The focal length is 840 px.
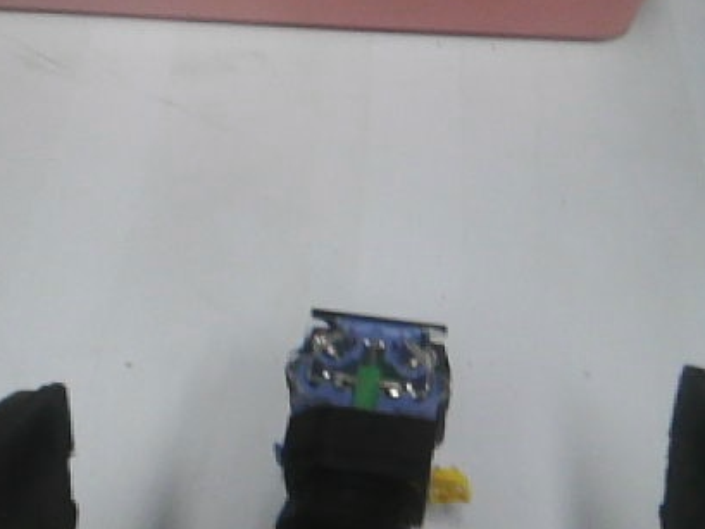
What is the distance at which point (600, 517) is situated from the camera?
20.0 centimetres

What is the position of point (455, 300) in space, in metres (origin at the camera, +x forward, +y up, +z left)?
(0.232, -0.010, -0.028)

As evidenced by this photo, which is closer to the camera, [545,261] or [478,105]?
[545,261]

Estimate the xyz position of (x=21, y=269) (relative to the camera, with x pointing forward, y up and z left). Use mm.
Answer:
(243, -1, 94)

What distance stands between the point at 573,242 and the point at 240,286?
95 mm

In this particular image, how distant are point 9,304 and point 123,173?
0.170ft

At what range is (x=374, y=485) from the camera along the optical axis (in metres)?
0.18

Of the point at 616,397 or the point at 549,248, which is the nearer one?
the point at 616,397

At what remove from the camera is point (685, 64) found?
27.7cm

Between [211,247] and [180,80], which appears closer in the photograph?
[211,247]

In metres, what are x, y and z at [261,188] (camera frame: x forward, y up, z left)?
(0.255, 0.023, 0.028)

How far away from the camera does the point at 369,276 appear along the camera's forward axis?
0.24m

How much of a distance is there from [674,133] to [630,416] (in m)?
0.10

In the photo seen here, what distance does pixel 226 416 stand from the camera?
0.22 meters

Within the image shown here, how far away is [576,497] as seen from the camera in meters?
0.20

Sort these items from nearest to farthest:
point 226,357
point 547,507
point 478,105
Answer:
point 547,507 → point 226,357 → point 478,105

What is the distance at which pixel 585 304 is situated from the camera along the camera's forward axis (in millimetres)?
230

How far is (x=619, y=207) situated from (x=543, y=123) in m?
0.04

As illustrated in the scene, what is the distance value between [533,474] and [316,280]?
0.08m

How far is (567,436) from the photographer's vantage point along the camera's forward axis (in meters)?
0.21

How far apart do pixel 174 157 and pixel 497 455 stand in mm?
133

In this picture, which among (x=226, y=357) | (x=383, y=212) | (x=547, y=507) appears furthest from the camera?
(x=383, y=212)

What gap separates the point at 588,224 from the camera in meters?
0.24
